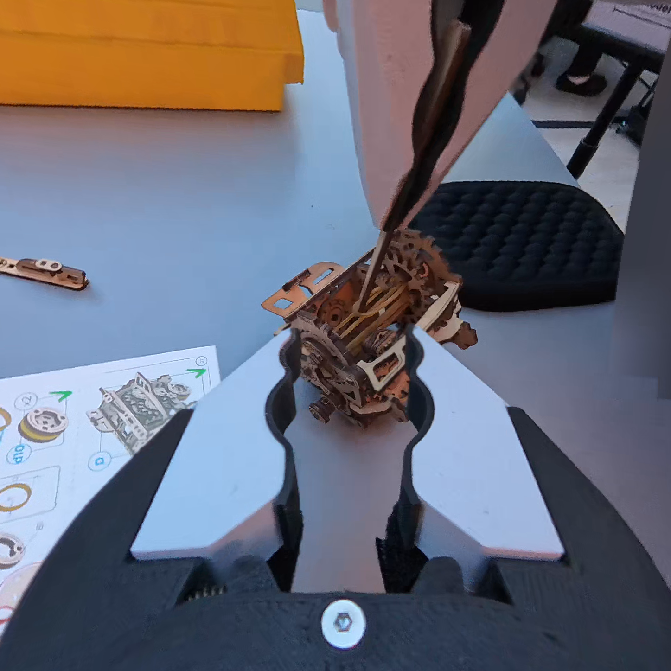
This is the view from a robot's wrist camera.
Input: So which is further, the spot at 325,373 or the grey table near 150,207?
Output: the grey table near 150,207
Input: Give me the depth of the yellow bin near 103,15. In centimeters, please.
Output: about 29.2 cm
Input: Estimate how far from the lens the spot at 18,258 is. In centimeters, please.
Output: about 25.0 cm
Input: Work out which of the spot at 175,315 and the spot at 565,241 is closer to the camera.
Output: the spot at 175,315
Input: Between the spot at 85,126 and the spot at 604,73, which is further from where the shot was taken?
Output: the spot at 604,73
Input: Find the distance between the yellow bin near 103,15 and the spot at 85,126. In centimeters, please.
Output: about 7.8 cm
